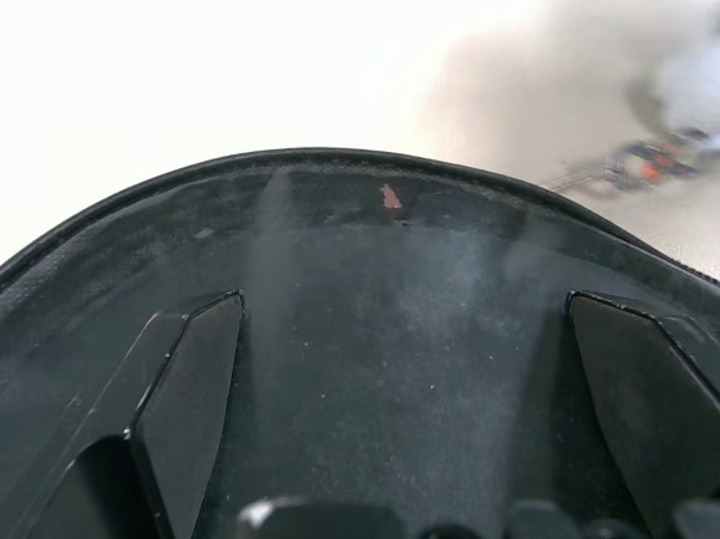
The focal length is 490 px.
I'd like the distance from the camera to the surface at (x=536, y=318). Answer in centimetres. About 10.4 centimetres.
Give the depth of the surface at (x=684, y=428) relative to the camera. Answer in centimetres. About 6.6 centimetres.
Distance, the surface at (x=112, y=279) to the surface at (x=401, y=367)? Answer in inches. About 2.6 inches.
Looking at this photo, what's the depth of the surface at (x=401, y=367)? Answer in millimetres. About 99 millimetres.
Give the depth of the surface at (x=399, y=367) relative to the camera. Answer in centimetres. About 9.9 centimetres.
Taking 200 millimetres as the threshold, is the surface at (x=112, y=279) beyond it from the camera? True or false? False.
